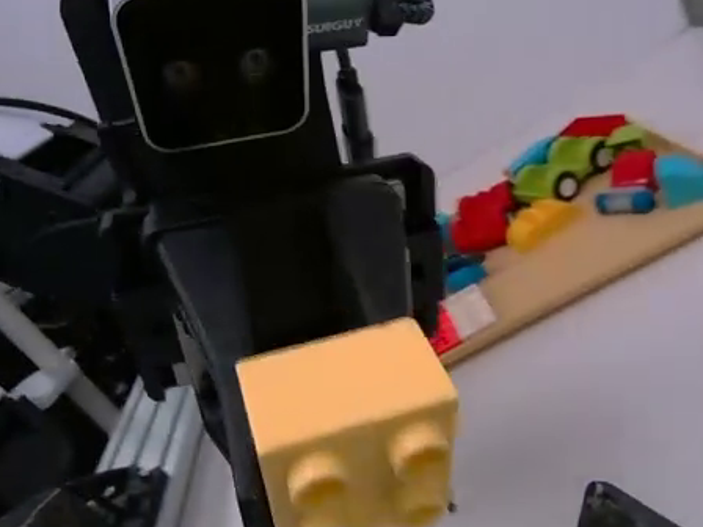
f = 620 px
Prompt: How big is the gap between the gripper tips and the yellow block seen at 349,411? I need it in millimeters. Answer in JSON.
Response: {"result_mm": 18}

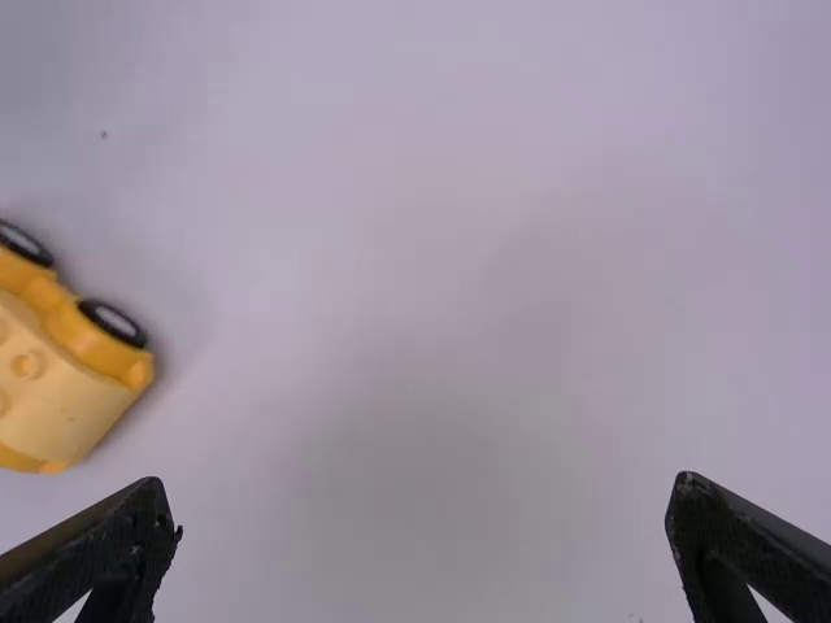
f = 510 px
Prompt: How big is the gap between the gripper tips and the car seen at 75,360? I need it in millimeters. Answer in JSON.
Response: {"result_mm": 144}

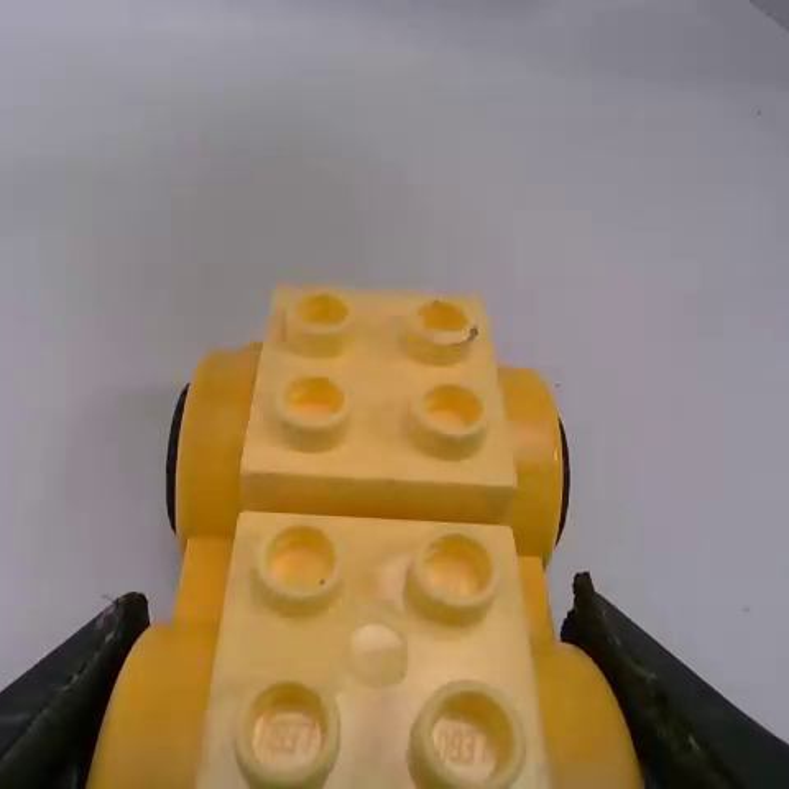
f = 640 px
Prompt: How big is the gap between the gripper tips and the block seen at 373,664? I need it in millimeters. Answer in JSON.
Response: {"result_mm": 34}

